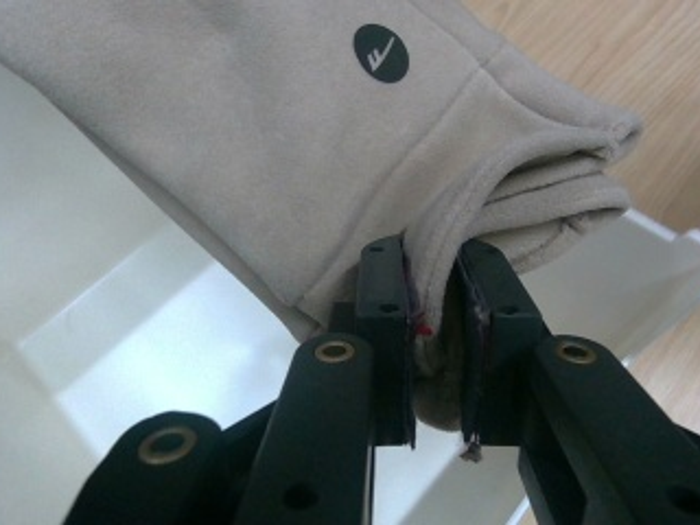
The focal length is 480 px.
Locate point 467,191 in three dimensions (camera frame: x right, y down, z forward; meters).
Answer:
(0.025, -0.015, 0.099)

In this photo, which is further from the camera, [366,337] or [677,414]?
[677,414]

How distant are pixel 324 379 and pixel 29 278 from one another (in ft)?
0.962

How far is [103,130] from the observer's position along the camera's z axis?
0.119 meters

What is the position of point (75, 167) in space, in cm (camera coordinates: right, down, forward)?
(-15.2, -5.3, 27.4)

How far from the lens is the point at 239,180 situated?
0.399 feet

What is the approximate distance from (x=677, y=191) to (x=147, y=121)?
0.326 m

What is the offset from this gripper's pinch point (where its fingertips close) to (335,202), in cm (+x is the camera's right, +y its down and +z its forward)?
(-2.1, -2.3, 1.1)

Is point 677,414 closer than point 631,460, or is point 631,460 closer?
point 631,460

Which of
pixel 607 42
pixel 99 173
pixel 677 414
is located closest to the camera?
pixel 677 414

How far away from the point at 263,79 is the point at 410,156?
45mm

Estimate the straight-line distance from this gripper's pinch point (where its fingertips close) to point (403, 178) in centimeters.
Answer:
3.3

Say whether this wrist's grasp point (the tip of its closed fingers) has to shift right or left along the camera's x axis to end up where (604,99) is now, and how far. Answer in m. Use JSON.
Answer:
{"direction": "right", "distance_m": 0.178}

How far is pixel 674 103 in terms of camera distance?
1.112 feet

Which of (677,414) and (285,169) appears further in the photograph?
(677,414)

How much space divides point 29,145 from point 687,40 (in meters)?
0.471

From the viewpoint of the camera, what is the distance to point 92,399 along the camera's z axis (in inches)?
11.30

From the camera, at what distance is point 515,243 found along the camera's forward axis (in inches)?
4.98

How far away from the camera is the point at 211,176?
0.120 m

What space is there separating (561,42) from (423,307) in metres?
0.389

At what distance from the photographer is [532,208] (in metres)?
0.116

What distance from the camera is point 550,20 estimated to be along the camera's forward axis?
0.401 m

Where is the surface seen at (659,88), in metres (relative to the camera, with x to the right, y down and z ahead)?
(0.238, -0.134, 0.348)

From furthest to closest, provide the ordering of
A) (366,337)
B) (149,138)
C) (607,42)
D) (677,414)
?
(607,42)
(677,414)
(149,138)
(366,337)

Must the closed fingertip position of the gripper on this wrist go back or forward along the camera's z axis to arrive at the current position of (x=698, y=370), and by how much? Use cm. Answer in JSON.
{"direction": "forward", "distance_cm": 13.3}

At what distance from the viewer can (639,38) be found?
1.236 feet

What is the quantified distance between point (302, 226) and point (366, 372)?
6.1cm
